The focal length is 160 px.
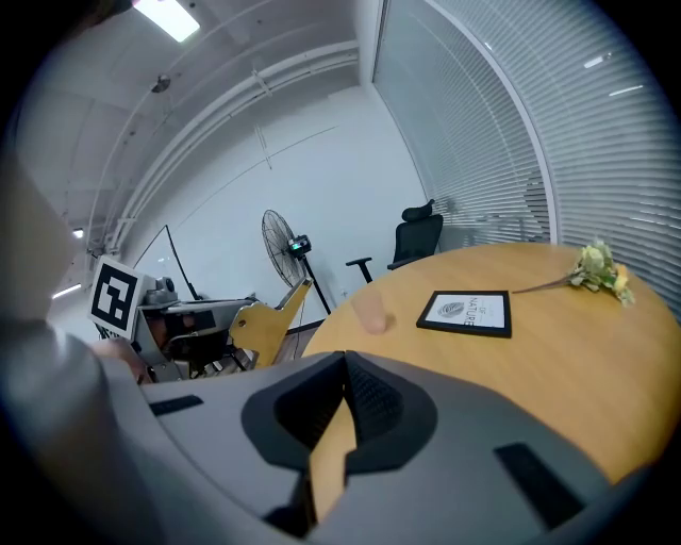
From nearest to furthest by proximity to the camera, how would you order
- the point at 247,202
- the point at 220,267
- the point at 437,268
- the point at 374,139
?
the point at 437,268
the point at 374,139
the point at 247,202
the point at 220,267

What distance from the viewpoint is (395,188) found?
1461 millimetres

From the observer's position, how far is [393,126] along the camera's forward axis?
1.244m

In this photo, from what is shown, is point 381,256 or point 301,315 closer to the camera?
point 381,256

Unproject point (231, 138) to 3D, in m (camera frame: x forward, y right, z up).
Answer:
(1.413, -1.400, 1.664)

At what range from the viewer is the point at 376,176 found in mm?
1455

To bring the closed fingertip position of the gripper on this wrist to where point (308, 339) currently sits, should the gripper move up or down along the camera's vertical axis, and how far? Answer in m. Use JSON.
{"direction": "down", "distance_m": 0.742}

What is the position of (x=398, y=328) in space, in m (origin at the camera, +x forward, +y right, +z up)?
(0.379, 0.137, -0.141)

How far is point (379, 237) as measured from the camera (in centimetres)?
162.4

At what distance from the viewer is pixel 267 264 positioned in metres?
1.787

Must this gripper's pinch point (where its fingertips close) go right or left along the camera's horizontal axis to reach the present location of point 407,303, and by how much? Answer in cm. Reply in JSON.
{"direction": "right", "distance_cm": 19.9}

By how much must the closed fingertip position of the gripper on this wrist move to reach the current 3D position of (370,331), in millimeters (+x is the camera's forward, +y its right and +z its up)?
(288, 76, -99)

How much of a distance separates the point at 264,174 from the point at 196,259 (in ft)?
5.099

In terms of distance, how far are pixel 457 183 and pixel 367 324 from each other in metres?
1.083

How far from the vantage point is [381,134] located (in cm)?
132.3

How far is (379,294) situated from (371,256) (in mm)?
1340

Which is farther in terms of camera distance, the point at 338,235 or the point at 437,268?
the point at 338,235

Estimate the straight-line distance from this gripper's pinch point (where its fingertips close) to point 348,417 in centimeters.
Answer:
21.1

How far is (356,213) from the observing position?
1.579 metres

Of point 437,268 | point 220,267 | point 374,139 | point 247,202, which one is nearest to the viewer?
point 437,268

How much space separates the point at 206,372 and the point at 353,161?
10.908ft

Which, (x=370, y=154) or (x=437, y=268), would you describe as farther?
(x=370, y=154)

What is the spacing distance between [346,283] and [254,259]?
1129 millimetres

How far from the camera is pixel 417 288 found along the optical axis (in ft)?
1.692

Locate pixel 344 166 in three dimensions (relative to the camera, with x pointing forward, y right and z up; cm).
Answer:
(146.7, 0.5, 107.7)

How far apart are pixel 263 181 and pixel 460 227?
6.427 ft

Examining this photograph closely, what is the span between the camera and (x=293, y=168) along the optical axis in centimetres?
150.8
